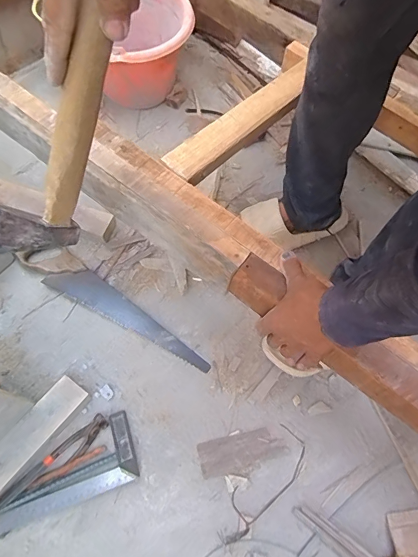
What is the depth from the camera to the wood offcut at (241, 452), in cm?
70.4
